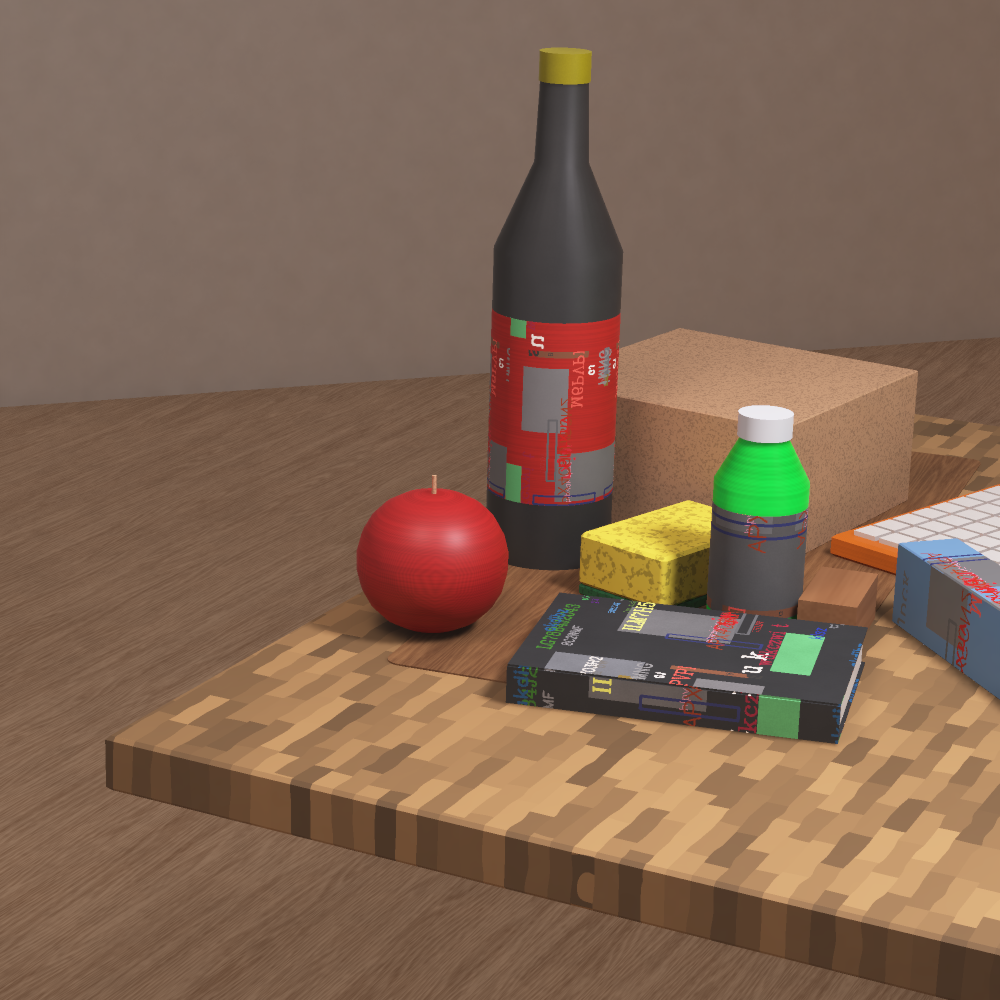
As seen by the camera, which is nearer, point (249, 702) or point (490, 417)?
point (249, 702)

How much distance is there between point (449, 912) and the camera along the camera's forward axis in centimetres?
277.6

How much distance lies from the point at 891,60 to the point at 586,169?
12.946ft

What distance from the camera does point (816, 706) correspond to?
4.041ft

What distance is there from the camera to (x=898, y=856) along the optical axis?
1.11 meters

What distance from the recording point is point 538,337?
4.710 feet

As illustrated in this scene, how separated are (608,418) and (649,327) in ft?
12.32

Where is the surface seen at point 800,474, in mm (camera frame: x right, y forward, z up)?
(163, 1349, 14)

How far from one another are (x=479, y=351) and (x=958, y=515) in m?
3.55

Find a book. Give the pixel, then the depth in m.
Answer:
[690, 667], 1.271 m

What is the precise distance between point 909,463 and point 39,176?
326.8cm

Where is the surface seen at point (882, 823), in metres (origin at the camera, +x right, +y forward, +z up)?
(0.176, 1.148, -0.149)

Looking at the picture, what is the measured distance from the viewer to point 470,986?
261.5 cm

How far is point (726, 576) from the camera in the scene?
1358 millimetres

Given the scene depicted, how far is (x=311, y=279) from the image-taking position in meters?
4.89

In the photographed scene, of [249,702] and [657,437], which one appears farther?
[657,437]

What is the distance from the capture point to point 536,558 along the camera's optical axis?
1.48 metres

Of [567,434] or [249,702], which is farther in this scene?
[567,434]

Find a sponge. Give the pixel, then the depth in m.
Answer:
(650,557), 1.393 m
